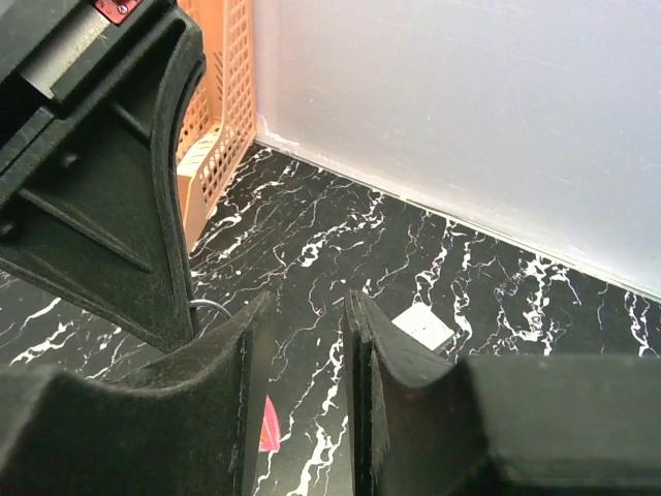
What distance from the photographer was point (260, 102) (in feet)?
2.317

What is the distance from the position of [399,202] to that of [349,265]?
6.27 inches

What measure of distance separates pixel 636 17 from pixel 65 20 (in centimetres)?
52.3

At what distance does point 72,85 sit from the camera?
116 millimetres

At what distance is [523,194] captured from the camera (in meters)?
0.583

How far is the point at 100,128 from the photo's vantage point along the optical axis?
0.439 ft

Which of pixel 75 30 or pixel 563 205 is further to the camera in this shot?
pixel 563 205

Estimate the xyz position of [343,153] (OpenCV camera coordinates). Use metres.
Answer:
(0.020, -0.165, 0.684)

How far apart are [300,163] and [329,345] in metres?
0.348

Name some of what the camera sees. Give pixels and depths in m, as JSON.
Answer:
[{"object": "small white box", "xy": [423, 326], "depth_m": 0.451}]

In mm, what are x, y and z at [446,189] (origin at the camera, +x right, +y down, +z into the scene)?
(180, -97, 634)

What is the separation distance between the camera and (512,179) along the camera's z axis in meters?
0.577

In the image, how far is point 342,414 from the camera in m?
0.413

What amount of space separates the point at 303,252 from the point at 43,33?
455mm

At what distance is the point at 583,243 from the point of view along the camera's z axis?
581 millimetres

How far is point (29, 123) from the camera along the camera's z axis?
0.393 ft

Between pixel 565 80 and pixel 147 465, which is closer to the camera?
pixel 147 465
